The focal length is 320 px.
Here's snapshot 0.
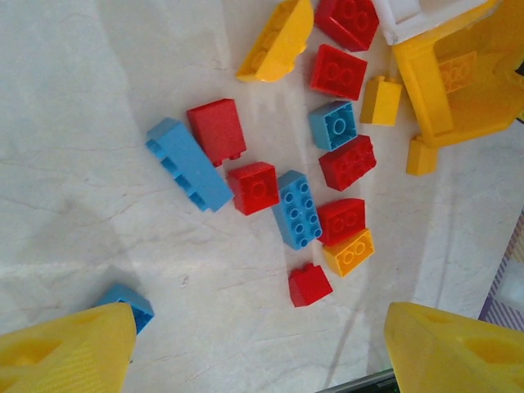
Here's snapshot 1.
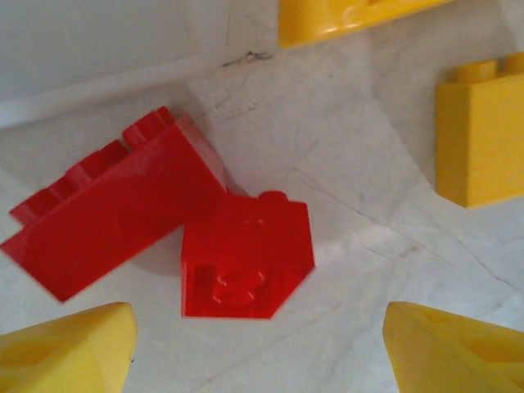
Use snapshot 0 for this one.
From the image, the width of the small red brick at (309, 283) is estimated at 39 mm.
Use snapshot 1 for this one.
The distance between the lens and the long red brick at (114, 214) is 70 mm.
